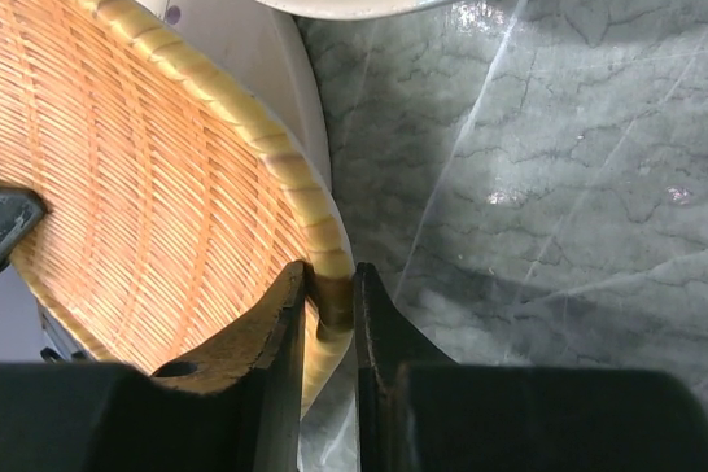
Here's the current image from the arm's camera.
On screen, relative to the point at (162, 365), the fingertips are higher.
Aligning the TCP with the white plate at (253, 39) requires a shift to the left.
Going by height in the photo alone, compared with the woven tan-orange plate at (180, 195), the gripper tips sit lower.
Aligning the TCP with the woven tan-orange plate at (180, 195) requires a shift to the left.
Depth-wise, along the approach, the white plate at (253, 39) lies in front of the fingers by 8.4 cm.
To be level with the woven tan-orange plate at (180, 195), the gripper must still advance 4.5 cm.
